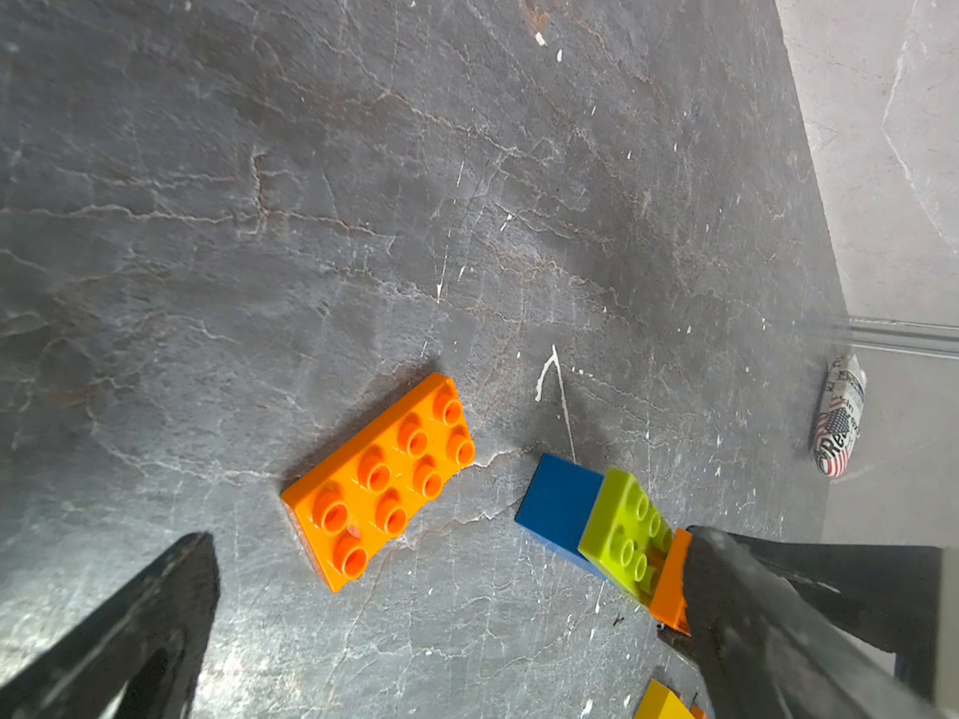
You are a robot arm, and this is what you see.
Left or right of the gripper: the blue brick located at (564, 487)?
Right!
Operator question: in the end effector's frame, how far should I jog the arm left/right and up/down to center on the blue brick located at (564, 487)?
The sideways and vertical offset from the gripper's axis to the blue brick located at (564, 487) is 50 millimetres to the right and 78 millimetres down.
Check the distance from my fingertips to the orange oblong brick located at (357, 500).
Looks like 59 millimetres.
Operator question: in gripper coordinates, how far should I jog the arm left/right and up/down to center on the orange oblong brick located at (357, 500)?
It's 27 millimetres to the left and 31 millimetres down in the gripper's frame.
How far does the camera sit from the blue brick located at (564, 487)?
That's 210 millimetres.
